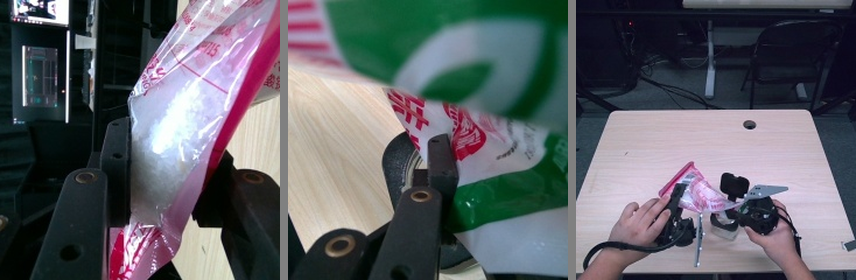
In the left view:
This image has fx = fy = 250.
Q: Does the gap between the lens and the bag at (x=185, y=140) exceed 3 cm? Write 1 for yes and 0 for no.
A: 1
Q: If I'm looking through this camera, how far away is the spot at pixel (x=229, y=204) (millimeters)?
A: 76 mm
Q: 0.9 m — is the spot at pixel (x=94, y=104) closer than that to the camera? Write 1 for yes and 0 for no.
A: 0
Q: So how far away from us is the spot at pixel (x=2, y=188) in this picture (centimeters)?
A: 220.8 cm
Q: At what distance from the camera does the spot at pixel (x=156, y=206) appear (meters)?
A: 0.084 m
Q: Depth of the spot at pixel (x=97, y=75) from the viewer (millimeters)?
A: 1290 mm
